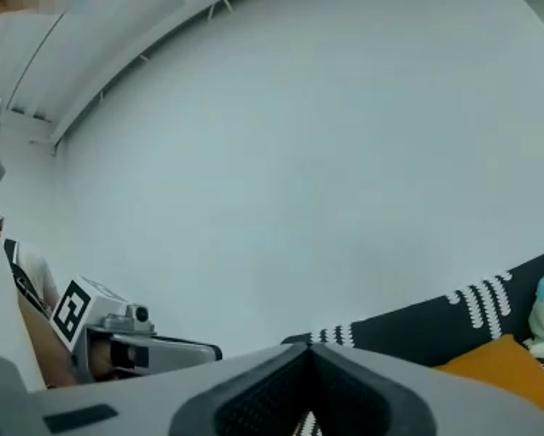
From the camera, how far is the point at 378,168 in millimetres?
855

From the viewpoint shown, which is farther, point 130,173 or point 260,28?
point 130,173

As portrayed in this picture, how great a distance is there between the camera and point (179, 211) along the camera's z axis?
48.80 inches

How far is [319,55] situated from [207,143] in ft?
2.535

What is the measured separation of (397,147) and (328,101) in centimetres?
39.9

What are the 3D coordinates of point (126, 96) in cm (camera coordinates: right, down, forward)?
(-127.7, -103.3, 164.6)

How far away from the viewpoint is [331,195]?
3.035 ft

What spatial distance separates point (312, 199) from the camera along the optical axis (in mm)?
956

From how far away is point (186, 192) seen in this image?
123.0cm

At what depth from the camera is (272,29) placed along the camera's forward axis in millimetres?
1142

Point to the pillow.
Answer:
(508, 371)

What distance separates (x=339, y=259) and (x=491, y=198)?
732 mm

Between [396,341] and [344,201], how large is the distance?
62.1 cm

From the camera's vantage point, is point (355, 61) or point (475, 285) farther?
point (355, 61)

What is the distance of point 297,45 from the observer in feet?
3.485

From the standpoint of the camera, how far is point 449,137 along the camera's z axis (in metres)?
0.739

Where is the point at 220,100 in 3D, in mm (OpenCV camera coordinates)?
(-317, -679, 1212)

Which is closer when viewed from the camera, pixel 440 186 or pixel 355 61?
pixel 440 186
